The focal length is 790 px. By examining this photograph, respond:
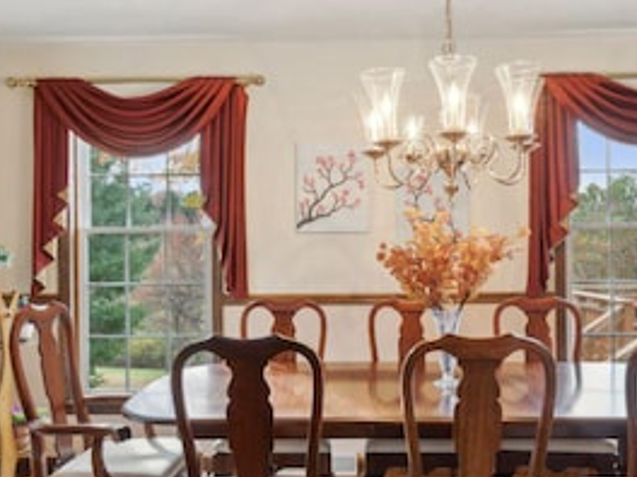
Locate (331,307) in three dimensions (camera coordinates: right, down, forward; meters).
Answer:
(0.08, 0.41, 4.55)

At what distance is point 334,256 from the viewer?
458cm

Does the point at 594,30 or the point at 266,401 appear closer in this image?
the point at 266,401

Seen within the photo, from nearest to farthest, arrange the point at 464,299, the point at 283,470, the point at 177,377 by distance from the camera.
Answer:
the point at 177,377
the point at 464,299
the point at 283,470

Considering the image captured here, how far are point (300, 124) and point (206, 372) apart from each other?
6.29ft

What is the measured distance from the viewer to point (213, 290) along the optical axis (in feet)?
15.1

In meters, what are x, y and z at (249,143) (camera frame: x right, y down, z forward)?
(-0.40, -0.54, 4.63)

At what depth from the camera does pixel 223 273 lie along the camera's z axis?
4522mm

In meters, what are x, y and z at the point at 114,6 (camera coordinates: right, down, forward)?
(-1.02, -1.14, 4.03)

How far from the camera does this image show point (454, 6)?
13.3 ft

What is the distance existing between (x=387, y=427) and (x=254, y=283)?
7.86 ft

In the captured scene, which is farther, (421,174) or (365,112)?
(421,174)

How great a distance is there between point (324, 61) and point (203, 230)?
1.20m

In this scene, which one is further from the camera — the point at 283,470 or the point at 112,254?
the point at 112,254

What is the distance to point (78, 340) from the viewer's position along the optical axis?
465cm

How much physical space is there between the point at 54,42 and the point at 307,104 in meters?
1.52

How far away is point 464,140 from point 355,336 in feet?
6.23

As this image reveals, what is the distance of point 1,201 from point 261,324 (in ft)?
5.58

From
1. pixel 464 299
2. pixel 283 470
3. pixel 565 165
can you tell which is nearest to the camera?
pixel 464 299

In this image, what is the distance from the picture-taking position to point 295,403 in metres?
2.53

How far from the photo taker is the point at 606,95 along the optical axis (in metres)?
4.44

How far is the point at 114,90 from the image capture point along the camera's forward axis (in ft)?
15.4

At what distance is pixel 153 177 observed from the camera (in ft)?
15.5
